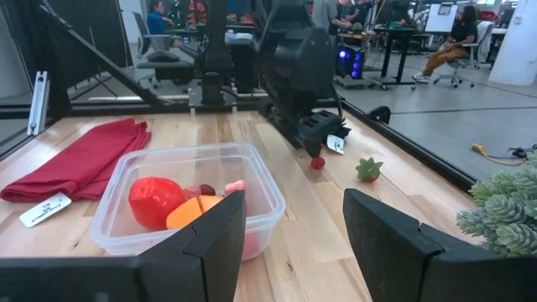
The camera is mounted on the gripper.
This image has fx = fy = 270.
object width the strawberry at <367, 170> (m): 0.03
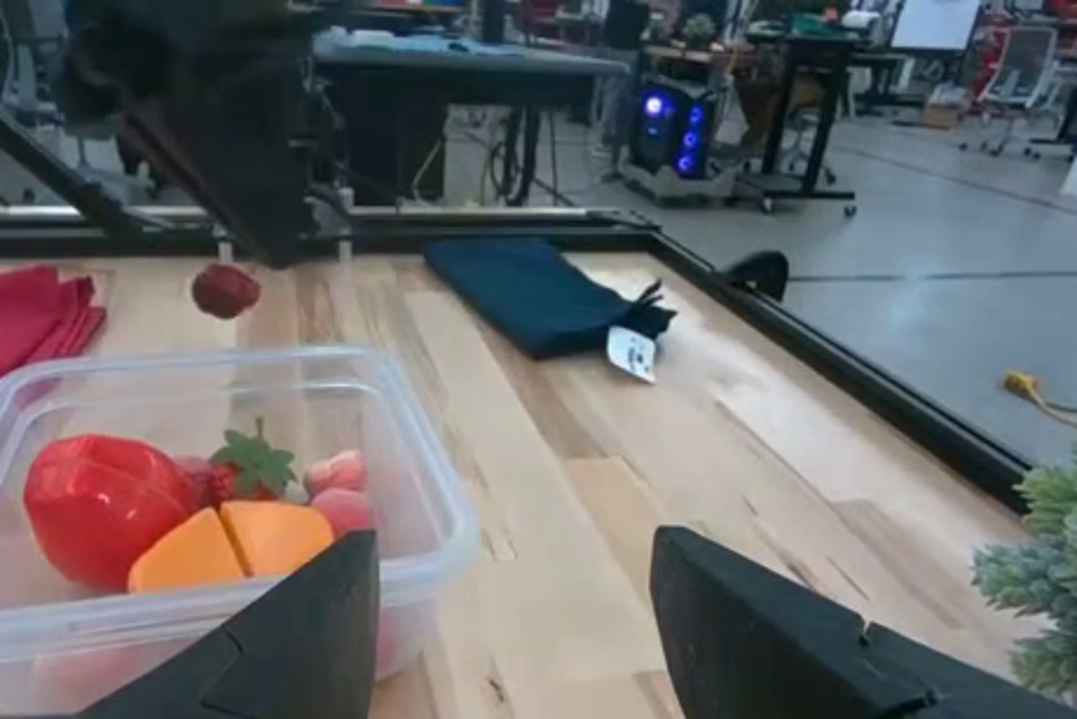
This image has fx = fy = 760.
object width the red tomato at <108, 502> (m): 0.06
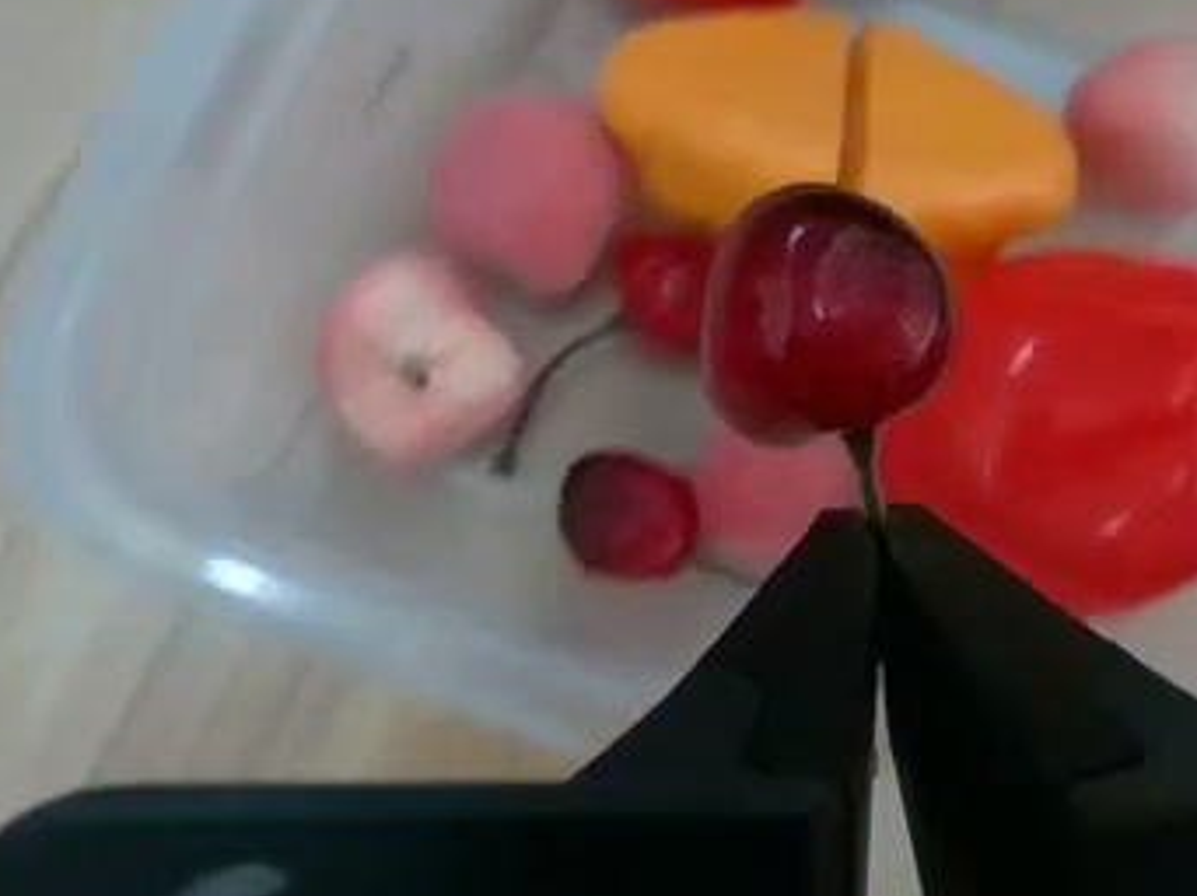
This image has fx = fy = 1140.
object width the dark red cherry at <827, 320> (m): 0.02
